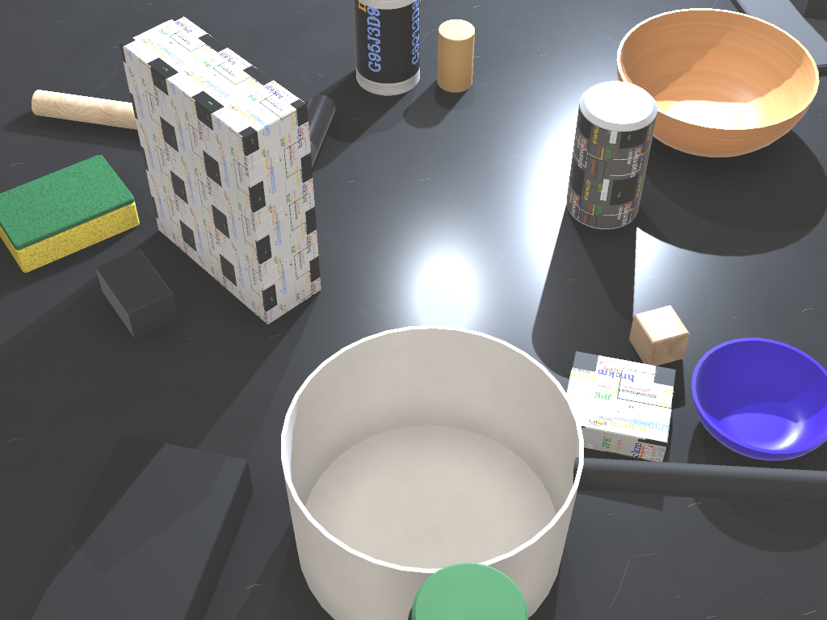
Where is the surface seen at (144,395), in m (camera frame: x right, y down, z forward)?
(-0.214, 0.069, 0.970)

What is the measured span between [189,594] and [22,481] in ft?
0.632

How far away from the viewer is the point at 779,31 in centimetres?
118.4

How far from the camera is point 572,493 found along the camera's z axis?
77.4cm

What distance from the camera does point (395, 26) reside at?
1.168 m

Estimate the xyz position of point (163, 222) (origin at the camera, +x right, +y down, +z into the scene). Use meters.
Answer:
(-0.222, -0.078, 1.077)

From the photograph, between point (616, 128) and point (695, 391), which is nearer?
point (695, 391)

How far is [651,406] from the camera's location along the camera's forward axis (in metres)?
0.933

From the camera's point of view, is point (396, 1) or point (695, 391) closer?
point (695, 391)

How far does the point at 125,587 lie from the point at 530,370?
1.023 feet

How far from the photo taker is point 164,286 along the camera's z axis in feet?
3.301

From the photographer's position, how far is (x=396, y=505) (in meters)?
0.898

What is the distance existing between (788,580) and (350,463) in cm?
32.8

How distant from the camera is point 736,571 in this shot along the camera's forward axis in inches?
34.12

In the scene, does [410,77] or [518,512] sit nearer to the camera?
[518,512]

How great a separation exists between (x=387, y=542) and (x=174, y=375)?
0.235 metres

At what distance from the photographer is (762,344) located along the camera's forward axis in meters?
0.967

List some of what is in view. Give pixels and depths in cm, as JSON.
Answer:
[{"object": "pot", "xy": [458, 469], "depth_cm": 92.0}, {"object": "bowl", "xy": [761, 398], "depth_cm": 96.7}]
